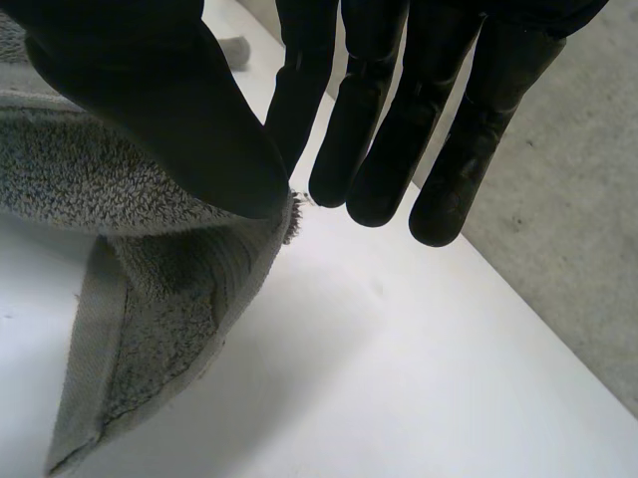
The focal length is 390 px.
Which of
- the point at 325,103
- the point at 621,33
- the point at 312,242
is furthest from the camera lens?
the point at 325,103

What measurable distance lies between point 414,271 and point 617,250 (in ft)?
1.067

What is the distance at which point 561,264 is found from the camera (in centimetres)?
56.9

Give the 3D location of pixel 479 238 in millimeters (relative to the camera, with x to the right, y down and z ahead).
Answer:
(266, 4, 633)

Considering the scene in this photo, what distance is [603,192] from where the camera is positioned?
53.1cm

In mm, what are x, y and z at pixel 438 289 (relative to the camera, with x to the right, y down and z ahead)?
(133, 58, 427)

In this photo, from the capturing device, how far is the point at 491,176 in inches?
24.11

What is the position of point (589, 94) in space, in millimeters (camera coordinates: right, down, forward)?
(373, -193, 529)

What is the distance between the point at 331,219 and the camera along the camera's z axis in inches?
15.37

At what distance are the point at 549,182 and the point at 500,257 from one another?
131 mm

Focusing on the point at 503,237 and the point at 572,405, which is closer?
the point at 572,405

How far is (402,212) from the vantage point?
52.0 centimetres

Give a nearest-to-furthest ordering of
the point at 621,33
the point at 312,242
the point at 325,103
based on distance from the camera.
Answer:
1. the point at 312,242
2. the point at 621,33
3. the point at 325,103

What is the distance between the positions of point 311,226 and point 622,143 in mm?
451

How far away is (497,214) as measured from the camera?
613mm

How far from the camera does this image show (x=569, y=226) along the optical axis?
55.9 cm

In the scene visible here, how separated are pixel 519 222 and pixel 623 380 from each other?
0.842 ft

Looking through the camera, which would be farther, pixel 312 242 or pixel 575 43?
pixel 575 43

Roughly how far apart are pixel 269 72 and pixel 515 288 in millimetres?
520

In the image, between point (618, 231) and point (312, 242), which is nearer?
point (312, 242)

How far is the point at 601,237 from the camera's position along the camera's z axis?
1.765 feet

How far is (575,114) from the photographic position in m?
0.540

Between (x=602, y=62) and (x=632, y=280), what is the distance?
0.295 meters
